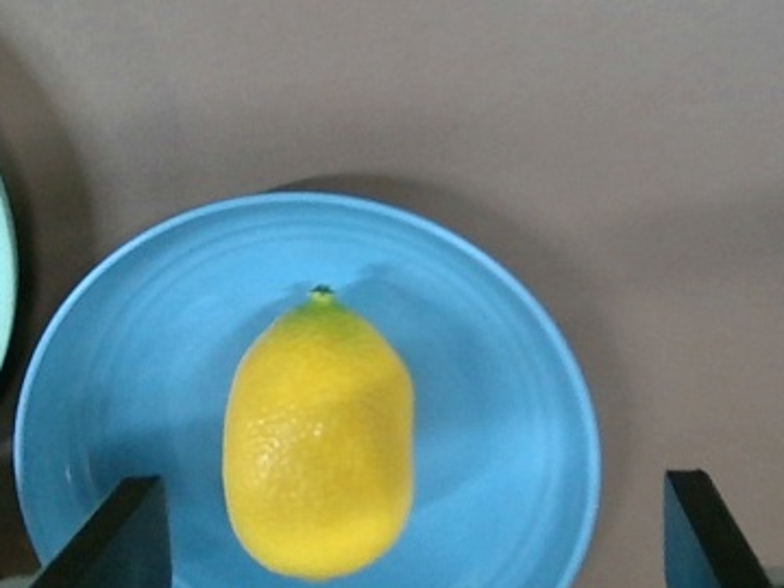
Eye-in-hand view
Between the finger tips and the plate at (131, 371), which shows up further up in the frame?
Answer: the plate at (131, 371)
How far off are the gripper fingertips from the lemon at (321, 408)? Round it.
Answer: 9cm
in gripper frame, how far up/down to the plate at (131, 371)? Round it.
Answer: 2cm down
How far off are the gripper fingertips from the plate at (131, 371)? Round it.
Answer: 16cm
